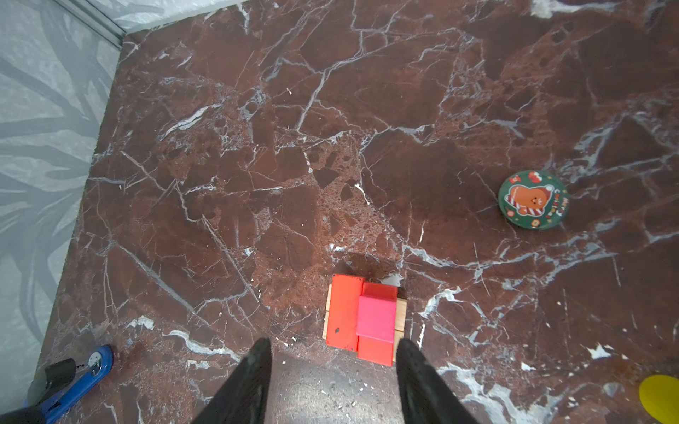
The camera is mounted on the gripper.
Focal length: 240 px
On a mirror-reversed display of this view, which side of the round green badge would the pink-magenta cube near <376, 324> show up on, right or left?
right
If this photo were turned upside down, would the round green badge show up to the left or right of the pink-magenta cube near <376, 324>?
left
